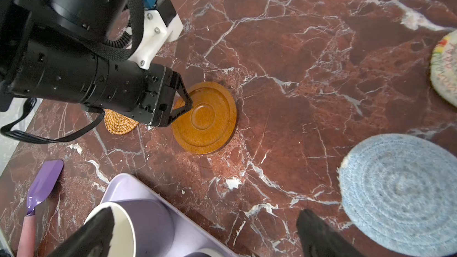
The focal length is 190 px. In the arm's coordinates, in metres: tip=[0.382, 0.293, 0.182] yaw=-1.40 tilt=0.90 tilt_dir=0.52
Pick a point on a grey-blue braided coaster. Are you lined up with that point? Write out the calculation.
Grey-blue braided coaster: pixel (409, 195)
Spot straight below the gripper: (253, 197)
Offset right in the picture ≈ 0.152 m
Offset up in the picture ≈ 0.002 m
Picture right, in the arm's axes = (cos(yaw), sin(yaw)) = (cos(-1.40), sin(-1.40)) = (0.170, -0.985)
Picture up, in the arm's axes = (-sin(yaw), cos(yaw)) = (0.985, 0.170)
Move = offset right × picture right + offset up × picture up = 0.152 × (0.170, -0.985) + 0.002 × (0.985, 0.170) = (0.028, -0.149) m
New position = tip + move = (0.382, 0.293) + (0.028, -0.149) = (0.410, 0.144) m
Distance to move = √(0.028² + (-0.149)²) = 0.152 m
Lined up (within 0.02 m)? 0.152 ≥ 0.02, so no
